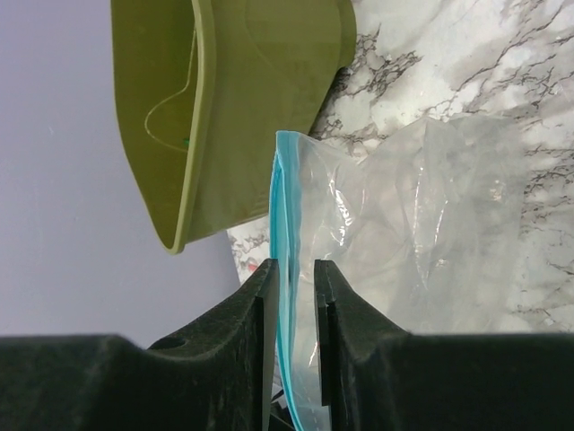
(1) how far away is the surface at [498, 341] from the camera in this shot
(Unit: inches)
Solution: 1.3 inches
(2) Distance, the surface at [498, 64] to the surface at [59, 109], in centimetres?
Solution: 71.9 centimetres
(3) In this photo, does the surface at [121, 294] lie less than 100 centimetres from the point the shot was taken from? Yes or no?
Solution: yes
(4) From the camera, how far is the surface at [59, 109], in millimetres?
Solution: 719 millimetres
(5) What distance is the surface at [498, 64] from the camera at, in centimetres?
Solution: 26.7 centimetres
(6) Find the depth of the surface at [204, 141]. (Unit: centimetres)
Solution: 34.8 centimetres
